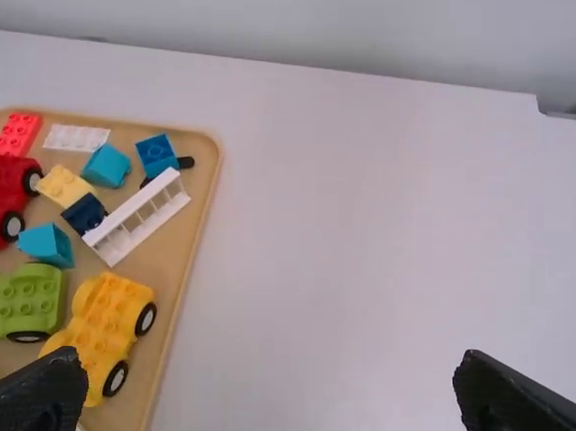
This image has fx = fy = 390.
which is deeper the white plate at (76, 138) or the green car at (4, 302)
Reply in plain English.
From the camera's viewpoint, the farther of the white plate at (76, 138) and the green car at (4, 302) is the white plate.
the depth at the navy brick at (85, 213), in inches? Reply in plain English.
The depth of the navy brick at (85, 213) is 13.1 in.
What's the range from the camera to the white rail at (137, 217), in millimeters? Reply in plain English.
In camera coordinates, the white rail at (137, 217) has a depth of 340 mm.
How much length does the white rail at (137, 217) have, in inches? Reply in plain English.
In real life, the white rail at (137, 217) is about 3.8 in long.
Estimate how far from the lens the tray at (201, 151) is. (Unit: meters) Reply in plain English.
Measured from the camera, the tray at (201, 151) is 0.401 m away.
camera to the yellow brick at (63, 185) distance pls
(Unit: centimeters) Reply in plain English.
The yellow brick at (63, 185) has a depth from the camera of 36.1 cm.
